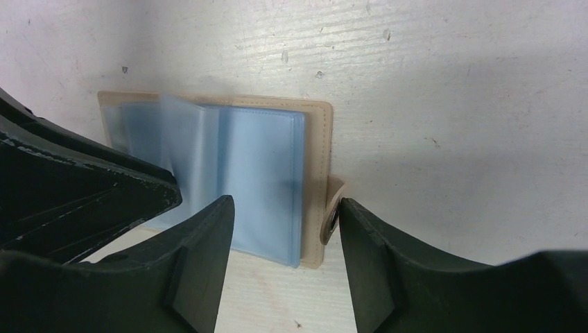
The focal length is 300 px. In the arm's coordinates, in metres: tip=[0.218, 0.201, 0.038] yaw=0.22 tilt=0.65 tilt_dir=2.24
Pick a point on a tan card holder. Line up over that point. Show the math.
Tan card holder: at (323, 185)
Where the gripper would land: (301, 183)
Offset right in the picture ≈ 0.012 m
Offset up in the picture ≈ -0.002 m
Picture right, in the arm's axes = (cos(yaw), sin(yaw)) = (cos(0.22), sin(0.22)) = (0.976, 0.218)
Picture up, in the arm's axes = (-sin(yaw), cos(yaw)) = (-0.218, 0.976)
Move = offset right × picture right + offset up × picture up = 0.012 × (0.976, 0.218) + (-0.002) × (-0.218, 0.976) = (0.012, 0.001) m
Goal = tip + move = (0.218, 0.201) + (0.012, 0.001) = (0.230, 0.202) m
Length of the move = √(0.012² + 0.001²) = 0.012 m
Lined up already (within 0.02 m)? 0.012 < 0.02, so yes
